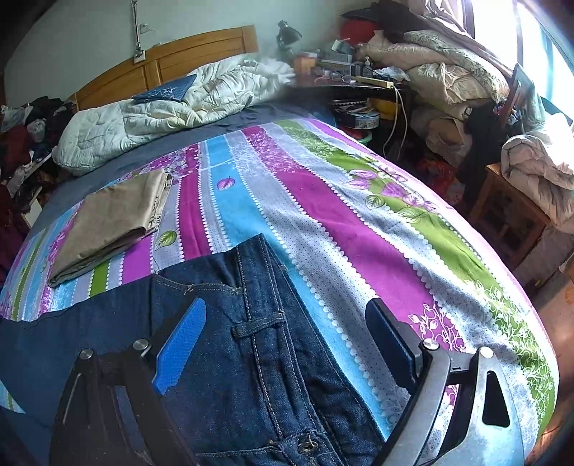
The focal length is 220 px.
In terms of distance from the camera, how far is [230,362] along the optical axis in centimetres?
17.1

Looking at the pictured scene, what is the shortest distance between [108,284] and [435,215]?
0.520 metres

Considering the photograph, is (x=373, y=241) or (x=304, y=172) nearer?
(x=373, y=241)

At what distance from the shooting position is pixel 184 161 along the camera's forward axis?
0.539 meters

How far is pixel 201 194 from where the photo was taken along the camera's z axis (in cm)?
39.9

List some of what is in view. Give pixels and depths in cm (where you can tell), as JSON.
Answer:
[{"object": "wooden stool", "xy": [509, 215]}, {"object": "crumpled white quilt", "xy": [161, 108], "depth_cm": 79.0}, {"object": "jeans", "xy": [251, 358], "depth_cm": 17.3}, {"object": "cluttered desk", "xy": [358, 82], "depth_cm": 89.0}, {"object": "folded tan garment", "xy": [107, 222], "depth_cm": 32.8}, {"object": "bedspread", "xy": [358, 222], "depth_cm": 28.5}]

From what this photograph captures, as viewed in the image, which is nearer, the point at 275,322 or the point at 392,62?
the point at 275,322

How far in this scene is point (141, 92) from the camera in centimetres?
101.8

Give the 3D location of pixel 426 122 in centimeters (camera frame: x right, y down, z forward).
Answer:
(79.1, -66.2, 94.1)

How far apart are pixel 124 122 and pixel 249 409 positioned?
1.277 m

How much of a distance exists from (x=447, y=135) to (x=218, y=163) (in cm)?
108.2

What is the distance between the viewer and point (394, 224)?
274 mm

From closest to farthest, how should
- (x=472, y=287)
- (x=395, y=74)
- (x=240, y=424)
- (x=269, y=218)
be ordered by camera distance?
(x=240, y=424) → (x=472, y=287) → (x=269, y=218) → (x=395, y=74)

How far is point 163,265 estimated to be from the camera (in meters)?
0.284

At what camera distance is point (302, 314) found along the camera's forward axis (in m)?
0.206

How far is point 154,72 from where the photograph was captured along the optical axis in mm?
968

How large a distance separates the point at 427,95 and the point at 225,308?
4.383ft

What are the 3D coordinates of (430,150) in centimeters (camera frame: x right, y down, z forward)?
(80.5, -49.2, 97.5)
